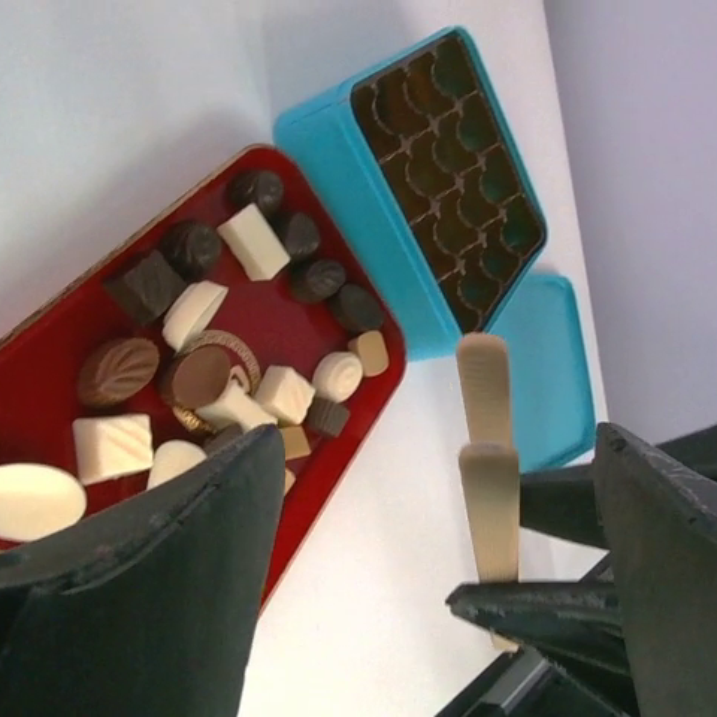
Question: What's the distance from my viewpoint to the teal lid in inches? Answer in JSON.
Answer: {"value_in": 24.7}

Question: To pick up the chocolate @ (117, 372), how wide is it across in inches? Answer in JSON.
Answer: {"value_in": 0.9}

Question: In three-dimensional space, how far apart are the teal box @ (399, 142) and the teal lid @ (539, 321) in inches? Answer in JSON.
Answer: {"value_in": 11.0}

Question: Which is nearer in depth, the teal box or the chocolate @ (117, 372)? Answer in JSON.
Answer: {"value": "chocolate"}

